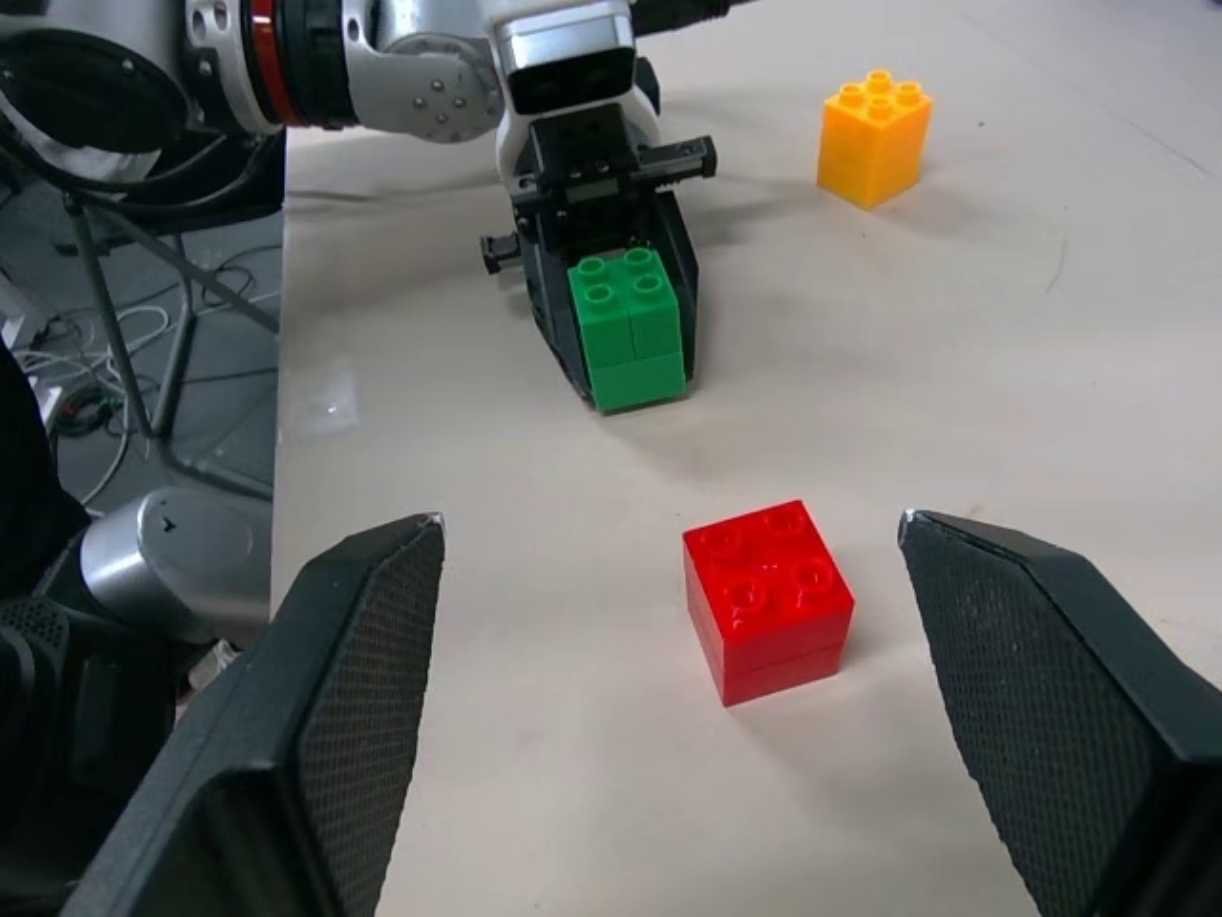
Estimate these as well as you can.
width of the yellow cube at (875, 123) in scene: 1.6 in.
the yellow cube at (875, 123) depth from viewpoint: 11.2 in.
